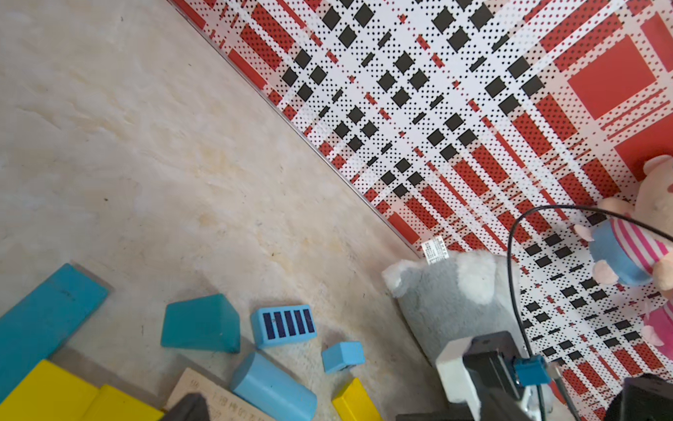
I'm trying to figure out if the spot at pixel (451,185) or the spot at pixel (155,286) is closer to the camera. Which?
spot at pixel (155,286)
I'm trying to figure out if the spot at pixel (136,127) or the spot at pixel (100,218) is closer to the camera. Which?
spot at pixel (100,218)
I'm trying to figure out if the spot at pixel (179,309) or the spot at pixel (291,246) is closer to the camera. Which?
spot at pixel (179,309)
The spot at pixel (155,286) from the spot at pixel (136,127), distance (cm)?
15.1
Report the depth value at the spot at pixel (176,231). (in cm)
28.2
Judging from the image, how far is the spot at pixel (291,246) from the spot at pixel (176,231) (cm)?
12.2
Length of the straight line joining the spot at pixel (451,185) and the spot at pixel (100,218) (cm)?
47.7
